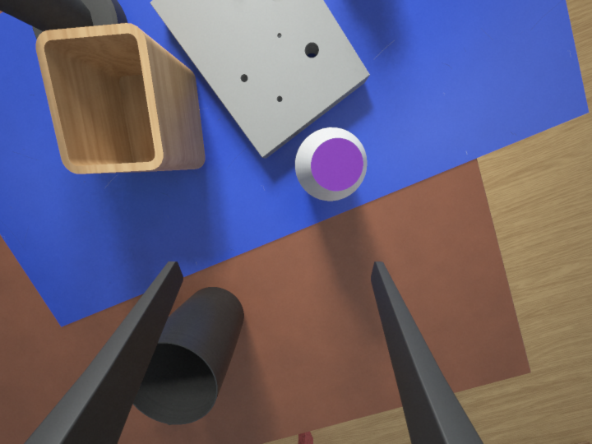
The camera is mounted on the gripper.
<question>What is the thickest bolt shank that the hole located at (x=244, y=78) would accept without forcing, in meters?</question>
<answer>0.007</answer>
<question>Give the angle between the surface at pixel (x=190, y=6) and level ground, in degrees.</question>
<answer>0</answer>
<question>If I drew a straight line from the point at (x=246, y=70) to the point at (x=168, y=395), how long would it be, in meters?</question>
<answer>0.332</answer>
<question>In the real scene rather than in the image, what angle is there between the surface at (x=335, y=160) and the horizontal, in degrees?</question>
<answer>0</answer>
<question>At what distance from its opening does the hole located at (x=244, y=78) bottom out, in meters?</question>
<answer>0.009</answer>
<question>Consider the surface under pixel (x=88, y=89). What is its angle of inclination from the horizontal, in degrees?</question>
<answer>90</answer>
